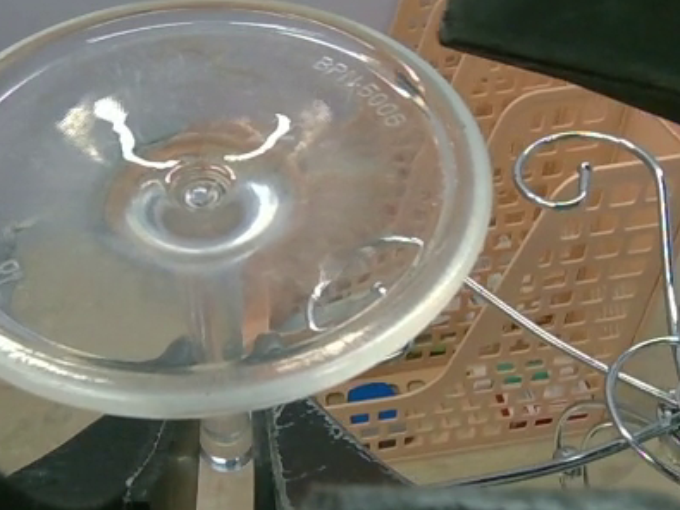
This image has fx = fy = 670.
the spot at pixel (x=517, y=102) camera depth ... 42.2 cm
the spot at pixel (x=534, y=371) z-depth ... 48.4 cm
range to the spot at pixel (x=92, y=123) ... 10.7 cm
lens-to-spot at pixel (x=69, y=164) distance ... 10.3 cm
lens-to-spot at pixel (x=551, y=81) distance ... 51.2 cm
